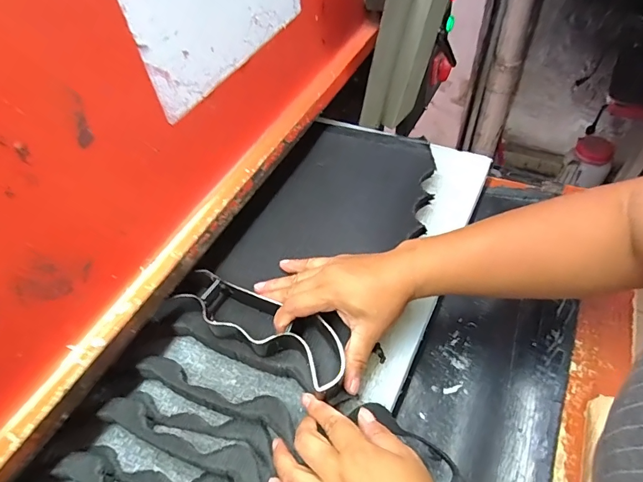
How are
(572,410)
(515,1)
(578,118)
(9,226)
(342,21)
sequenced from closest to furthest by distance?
(9,226) → (572,410) → (342,21) → (515,1) → (578,118)

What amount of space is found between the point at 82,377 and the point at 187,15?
1.025ft

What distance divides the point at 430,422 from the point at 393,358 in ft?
0.23

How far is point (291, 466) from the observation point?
1.118ft

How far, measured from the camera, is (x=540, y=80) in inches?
69.57

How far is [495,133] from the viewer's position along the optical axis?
2004mm

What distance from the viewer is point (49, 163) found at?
11.46 inches

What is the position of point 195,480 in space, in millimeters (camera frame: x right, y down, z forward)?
(-108, 207, 369)

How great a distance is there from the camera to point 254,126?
555 mm

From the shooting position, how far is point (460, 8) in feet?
4.90

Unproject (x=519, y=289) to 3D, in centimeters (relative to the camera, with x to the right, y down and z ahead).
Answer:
(18.1, 4.4, 39.0)

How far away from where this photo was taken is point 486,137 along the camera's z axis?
2.02 metres

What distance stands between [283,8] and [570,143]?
1.87 meters

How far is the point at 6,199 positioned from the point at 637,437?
395 millimetres

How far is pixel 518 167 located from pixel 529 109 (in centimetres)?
31.3

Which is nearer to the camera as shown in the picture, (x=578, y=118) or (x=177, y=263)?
(x=177, y=263)

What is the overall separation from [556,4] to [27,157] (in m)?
1.77

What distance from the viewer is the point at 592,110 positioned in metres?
1.77

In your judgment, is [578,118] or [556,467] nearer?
[556,467]

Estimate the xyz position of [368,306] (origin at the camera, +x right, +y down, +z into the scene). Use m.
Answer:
(0.042, 0.059, 0.387)

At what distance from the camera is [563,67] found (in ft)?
5.62

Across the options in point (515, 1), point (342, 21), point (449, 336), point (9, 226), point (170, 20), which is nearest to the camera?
point (9, 226)
